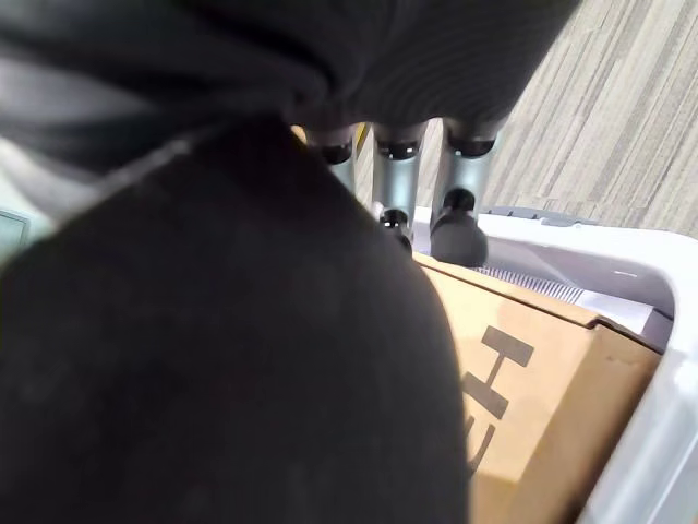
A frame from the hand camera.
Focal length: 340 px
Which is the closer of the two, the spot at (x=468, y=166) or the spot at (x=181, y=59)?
the spot at (x=181, y=59)
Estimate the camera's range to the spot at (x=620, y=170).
77.8 centimeters
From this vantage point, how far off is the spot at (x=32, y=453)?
4.1 centimeters
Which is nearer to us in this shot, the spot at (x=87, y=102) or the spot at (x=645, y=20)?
the spot at (x=87, y=102)
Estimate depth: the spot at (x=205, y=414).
4.8 centimeters
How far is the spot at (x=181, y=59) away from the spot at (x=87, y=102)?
1.4 centimeters
